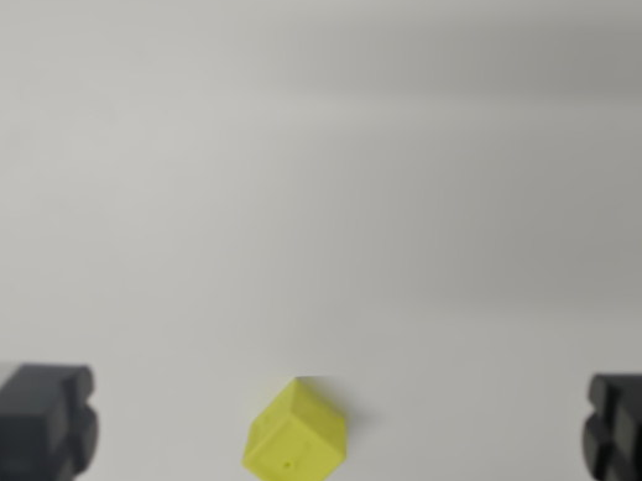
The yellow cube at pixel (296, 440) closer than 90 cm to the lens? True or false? True.
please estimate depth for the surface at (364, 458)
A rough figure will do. 52 cm.
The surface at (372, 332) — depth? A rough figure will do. 49 cm.
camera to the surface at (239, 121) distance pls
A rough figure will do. 45 cm.
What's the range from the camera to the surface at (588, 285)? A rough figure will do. 48 cm.
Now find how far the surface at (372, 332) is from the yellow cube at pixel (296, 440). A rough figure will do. 10 cm.
